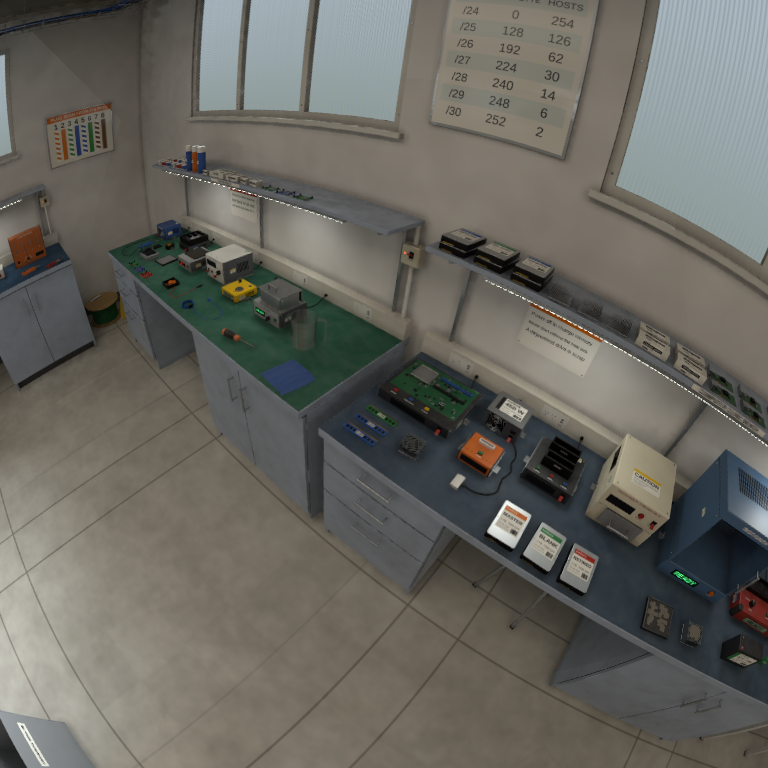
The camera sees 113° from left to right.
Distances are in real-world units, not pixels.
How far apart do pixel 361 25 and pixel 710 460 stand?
7.398ft

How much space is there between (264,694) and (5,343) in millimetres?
2975

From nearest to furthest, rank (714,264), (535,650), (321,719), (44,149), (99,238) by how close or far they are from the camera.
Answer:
(714,264), (321,719), (535,650), (44,149), (99,238)

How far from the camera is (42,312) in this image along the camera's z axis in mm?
2153

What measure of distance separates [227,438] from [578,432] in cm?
186.7

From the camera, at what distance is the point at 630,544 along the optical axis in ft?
3.527

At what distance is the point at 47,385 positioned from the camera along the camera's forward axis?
233.0 cm

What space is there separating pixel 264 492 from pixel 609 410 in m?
1.767

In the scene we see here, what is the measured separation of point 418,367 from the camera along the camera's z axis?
1.542m

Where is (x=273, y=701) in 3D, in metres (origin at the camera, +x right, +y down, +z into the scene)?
(-0.474, 1.361, 1.231)

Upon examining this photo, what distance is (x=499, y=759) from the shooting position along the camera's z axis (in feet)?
3.561

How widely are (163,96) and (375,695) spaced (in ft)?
13.356

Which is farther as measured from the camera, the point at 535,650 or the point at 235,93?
the point at 235,93

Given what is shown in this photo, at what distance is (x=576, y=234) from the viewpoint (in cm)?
111.6

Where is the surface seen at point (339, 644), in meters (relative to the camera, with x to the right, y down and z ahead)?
(-0.202, 1.180, 1.483)

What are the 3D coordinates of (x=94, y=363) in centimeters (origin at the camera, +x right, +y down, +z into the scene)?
(-239.1, -16.9, 259.4)

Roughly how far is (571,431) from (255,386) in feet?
4.258

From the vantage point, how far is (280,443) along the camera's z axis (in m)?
1.666

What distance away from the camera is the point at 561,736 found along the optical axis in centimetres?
114.7

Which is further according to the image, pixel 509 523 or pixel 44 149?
pixel 44 149

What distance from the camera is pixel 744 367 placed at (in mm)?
898

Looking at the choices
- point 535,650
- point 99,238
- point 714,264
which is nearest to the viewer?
point 714,264

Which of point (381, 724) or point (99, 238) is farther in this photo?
point (99, 238)
